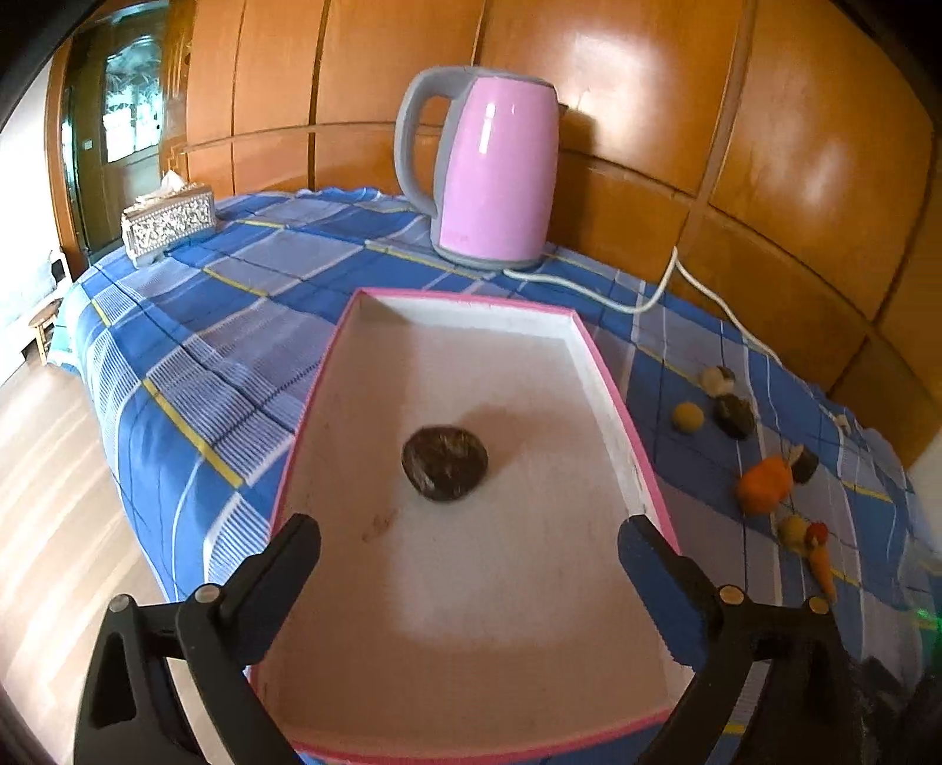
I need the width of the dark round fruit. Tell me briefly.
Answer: Best guess: 4.2cm.
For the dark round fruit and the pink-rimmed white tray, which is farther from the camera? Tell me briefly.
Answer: It would be the pink-rimmed white tray.
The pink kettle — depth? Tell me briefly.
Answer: The pink kettle sits about 32.6cm away.
